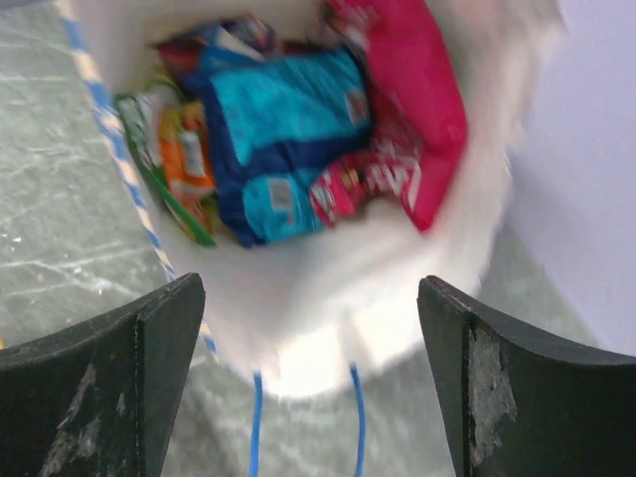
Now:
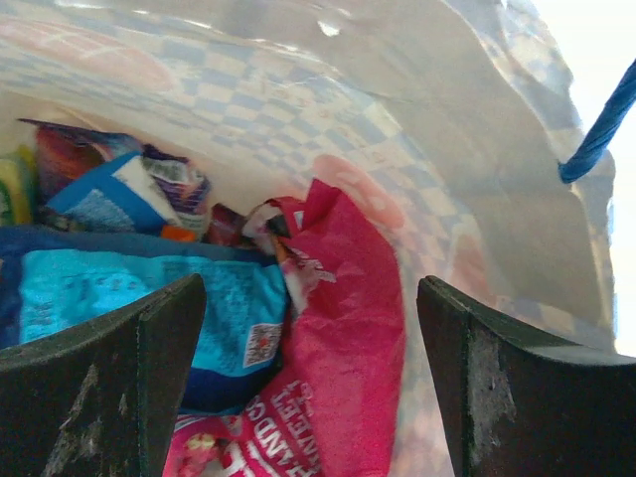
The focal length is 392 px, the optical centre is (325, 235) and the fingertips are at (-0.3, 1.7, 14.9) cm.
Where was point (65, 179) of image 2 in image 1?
[192, 68]
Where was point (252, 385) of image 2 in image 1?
[365, 135]
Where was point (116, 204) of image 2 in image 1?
[230, 62]
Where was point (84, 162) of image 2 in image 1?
[195, 51]
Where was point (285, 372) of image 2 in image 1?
[380, 116]
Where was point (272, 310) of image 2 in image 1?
[352, 80]
